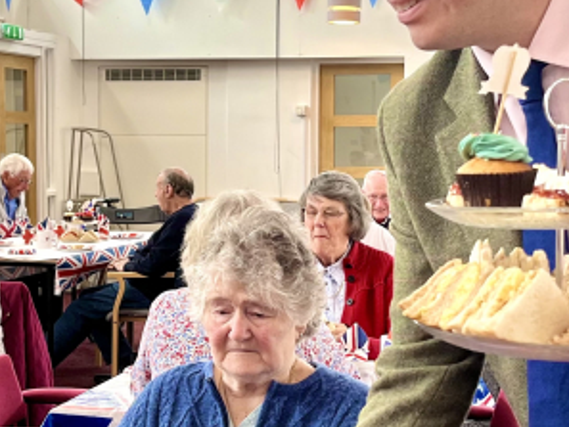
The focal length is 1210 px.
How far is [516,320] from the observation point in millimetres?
887

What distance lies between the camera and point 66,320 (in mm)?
7341

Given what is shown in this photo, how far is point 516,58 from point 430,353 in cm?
48

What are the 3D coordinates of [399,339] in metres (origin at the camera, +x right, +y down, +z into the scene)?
(0.14, 0.15, 1.45)

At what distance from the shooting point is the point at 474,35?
1.11 m

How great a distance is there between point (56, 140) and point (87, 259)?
4401mm

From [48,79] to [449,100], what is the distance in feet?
36.7

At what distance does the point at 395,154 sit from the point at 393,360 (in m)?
0.25

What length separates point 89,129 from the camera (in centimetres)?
1249

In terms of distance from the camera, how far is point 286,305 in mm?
2435

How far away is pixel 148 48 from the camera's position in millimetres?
12033

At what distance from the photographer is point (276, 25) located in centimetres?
1173

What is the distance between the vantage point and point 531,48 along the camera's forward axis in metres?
1.18

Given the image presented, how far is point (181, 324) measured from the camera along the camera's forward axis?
11.0 ft

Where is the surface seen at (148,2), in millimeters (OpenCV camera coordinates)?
(-1318, -2035, 11895)

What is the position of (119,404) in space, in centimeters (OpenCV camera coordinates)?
(-46, 53, 333)

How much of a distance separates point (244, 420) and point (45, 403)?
6.17ft

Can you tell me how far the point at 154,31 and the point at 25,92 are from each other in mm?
1416
